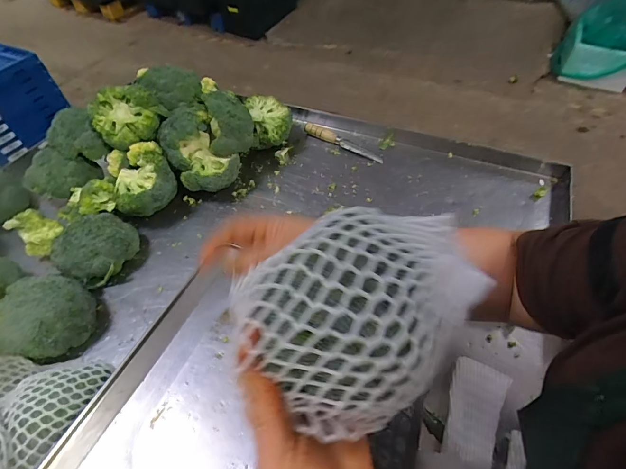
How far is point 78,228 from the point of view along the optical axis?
57.4 centimetres

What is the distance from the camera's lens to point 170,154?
68.3 centimetres

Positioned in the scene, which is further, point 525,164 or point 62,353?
point 525,164

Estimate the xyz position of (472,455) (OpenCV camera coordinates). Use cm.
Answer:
(19.0, 26.3, 41.0)

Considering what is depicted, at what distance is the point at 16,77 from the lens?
1.531m

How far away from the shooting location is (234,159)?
27.39 inches

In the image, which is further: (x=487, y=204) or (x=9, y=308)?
(x=487, y=204)

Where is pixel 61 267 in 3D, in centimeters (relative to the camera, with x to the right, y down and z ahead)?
(-42.4, 5.6, 58.1)

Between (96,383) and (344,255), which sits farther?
(96,383)

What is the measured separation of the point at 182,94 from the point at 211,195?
0.742ft

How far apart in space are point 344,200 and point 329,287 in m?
0.551

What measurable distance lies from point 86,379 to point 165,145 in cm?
44.0

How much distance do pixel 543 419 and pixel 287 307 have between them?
0.245 meters

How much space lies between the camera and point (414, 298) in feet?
0.619

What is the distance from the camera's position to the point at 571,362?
0.262 m

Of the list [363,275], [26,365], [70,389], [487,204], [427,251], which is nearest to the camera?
[363,275]

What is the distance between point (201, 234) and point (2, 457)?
1.334ft

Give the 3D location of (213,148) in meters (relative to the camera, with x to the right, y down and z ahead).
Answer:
(-0.203, -0.176, 0.702)

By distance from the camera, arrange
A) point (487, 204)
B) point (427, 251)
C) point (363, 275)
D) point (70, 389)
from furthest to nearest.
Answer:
point (487, 204)
point (70, 389)
point (427, 251)
point (363, 275)

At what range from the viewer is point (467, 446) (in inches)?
16.44

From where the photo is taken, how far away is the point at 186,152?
27.91 inches

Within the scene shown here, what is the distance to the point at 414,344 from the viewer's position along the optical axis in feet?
0.595

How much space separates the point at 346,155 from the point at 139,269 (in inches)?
19.57
